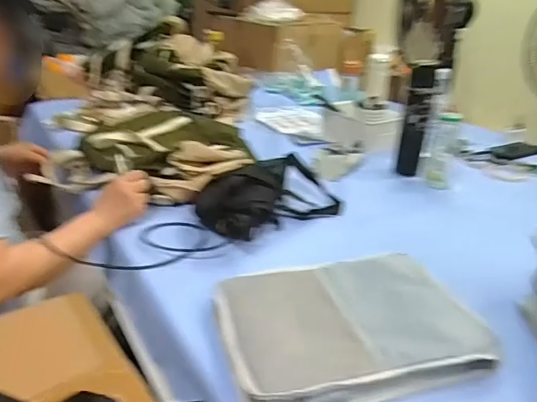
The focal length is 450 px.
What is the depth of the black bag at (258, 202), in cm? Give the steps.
Edge pixels: (199, 220), (322, 183)
True span ≈ 24.4 cm
Span in the image = √((322 − 199)² + (220 − 183)²) = 128 px
Depth = focal length × true span ÷ span in the image = 450 × 24.4 ÷ 128 = 85.8 cm
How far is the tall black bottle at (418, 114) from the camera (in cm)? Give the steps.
Edge pixels: (425, 64), (406, 177)
True span ≈ 27.3 cm
Span in the image = √((425 − 406)² + (177 − 64)²) = 115 px
Depth = focal length × true span ÷ span in the image = 450 × 27.3 ÷ 115 = 106.8 cm
